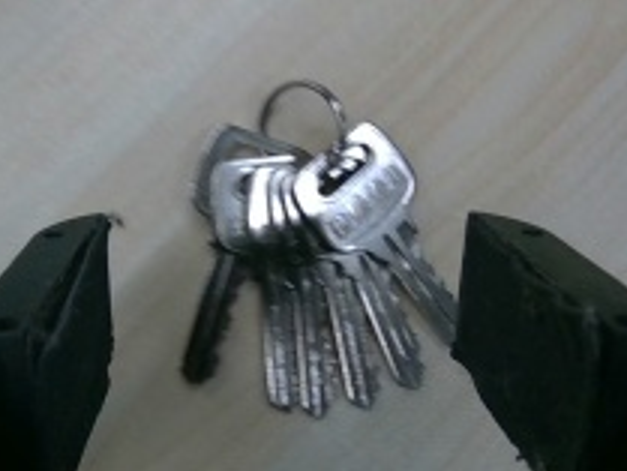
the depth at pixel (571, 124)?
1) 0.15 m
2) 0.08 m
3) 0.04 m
1) 0.15 m
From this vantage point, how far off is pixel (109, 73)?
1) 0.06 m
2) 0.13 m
2) 0.13 m
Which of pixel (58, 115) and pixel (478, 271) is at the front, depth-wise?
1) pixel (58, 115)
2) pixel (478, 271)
2) pixel (478, 271)
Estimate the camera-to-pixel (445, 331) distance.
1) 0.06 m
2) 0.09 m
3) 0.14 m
3) 0.14 m
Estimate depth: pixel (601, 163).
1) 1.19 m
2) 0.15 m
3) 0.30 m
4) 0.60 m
2) 0.15 m
